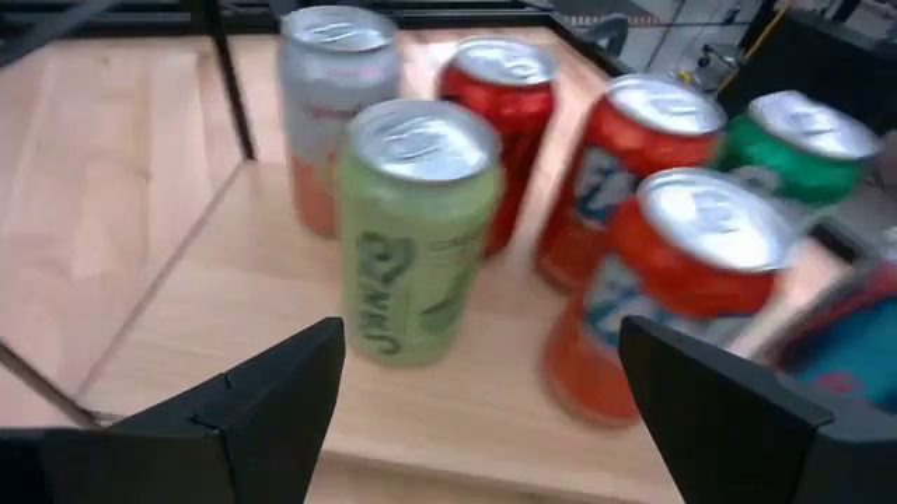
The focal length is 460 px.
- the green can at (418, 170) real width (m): 0.06
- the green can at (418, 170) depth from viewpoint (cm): 16
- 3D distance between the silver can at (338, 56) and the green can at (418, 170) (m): 0.10
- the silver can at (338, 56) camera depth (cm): 22
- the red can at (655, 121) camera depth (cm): 21
